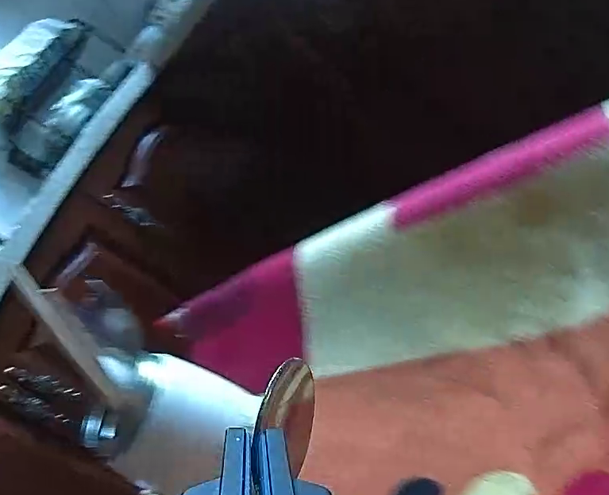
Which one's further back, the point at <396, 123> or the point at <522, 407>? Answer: the point at <396, 123>
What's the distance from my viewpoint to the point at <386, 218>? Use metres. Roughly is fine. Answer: 0.33 meters
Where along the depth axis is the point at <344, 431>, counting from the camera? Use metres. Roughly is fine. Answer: 0.31 meters
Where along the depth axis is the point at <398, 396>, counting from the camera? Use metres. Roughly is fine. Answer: 0.29 meters
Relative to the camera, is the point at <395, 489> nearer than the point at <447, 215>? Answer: yes
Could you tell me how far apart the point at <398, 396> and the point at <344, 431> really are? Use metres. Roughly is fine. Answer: 0.05 meters
